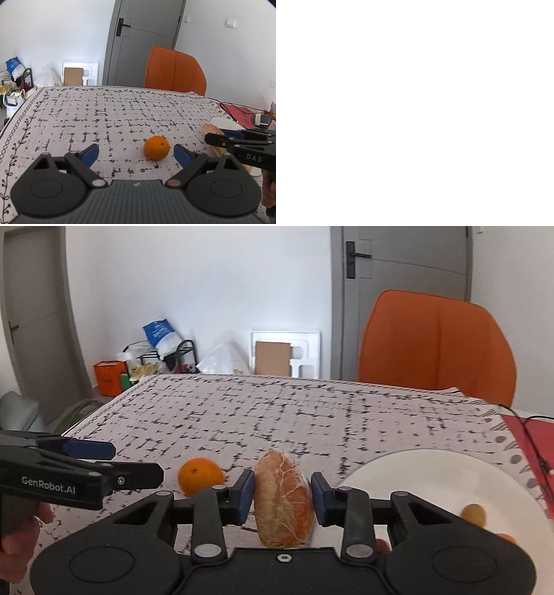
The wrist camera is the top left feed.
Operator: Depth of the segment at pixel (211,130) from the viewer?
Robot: The picture puts the segment at pixel (211,130) at a depth of 18.2 centimetres.
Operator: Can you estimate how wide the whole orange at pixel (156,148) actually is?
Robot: The breadth of the whole orange at pixel (156,148) is about 4.2 centimetres.
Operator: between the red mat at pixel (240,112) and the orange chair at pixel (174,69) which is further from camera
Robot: Between the red mat at pixel (240,112) and the orange chair at pixel (174,69), the object deeper in the scene is the orange chair.
